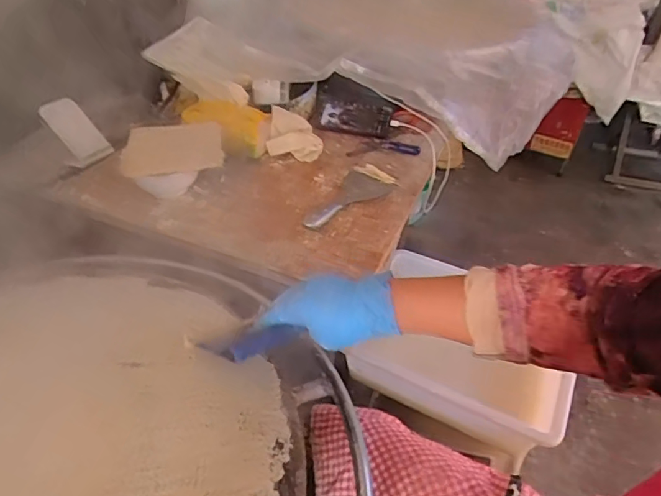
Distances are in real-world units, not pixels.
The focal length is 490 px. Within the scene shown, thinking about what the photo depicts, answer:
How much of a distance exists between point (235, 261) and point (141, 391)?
0.253m

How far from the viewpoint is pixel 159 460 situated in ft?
1.600

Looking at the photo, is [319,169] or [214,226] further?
[319,169]

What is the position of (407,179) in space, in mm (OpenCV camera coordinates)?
(145, -130, 937)

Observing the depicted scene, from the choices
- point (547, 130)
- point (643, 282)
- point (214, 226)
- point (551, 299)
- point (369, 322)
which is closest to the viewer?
point (643, 282)

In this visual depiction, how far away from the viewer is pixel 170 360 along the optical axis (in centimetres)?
57.9

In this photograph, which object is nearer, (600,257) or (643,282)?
(643,282)

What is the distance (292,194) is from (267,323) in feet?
1.238

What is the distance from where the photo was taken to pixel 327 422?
66.2 centimetres

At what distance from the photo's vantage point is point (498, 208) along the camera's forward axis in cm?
178.5

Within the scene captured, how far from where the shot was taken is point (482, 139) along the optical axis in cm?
107.3

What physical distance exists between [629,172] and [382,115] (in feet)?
4.351

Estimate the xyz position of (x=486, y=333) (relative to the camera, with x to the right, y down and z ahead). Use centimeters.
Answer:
(14.0, 7.6, 44.2)

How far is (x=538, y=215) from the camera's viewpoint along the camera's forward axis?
174.8 cm

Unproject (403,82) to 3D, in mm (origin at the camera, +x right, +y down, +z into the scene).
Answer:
(141, -319, 958)

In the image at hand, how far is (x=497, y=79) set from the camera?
1012mm

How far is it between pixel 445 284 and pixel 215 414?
279mm

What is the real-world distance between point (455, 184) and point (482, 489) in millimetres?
1497

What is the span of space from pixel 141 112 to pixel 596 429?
1.242 m

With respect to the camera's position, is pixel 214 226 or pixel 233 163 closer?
pixel 214 226

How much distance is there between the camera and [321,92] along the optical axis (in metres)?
1.149

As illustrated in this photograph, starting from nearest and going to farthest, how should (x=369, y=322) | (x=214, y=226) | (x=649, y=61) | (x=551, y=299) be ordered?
(x=551, y=299)
(x=369, y=322)
(x=214, y=226)
(x=649, y=61)

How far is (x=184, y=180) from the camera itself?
815 millimetres
